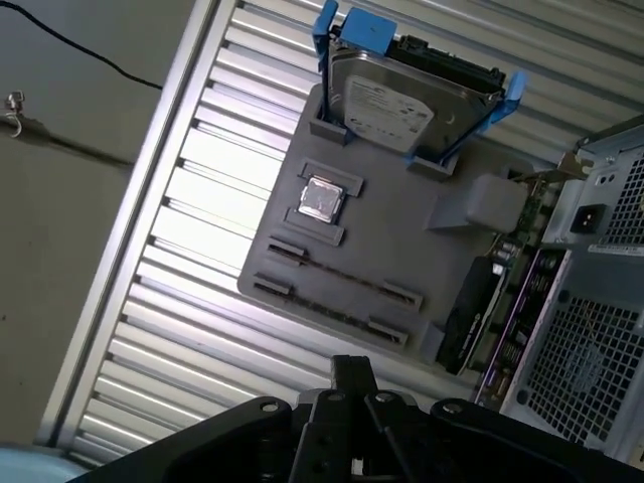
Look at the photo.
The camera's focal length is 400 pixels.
Does the camera see the point at (85,223) at a greater distance than the point at (137,312)? (Y/N)
=> Y
Please report the distance between the lens and the point at (89,307). Measure in millimeters.
=> about 376 mm
depth check: the point at (83,440) vs the point at (32,208), which is farther
=> the point at (32,208)
How far apart are the point at (106,205) and the point at (85,223) in real space, point to point? Measure in millimeters.
=> about 86 mm
Say the depth of the point at (90,157). Measure in millimeters.
=> about 1183 mm
Can you tell how far the point at (106,205) is from the camera? Measure in millimeters.
=> about 1176 mm
